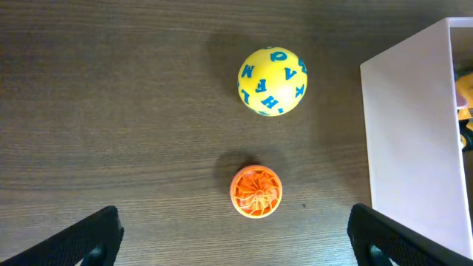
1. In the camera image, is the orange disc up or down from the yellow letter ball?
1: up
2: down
2: down
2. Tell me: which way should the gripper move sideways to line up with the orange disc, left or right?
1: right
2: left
1: right
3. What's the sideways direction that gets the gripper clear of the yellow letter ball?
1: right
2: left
2: left
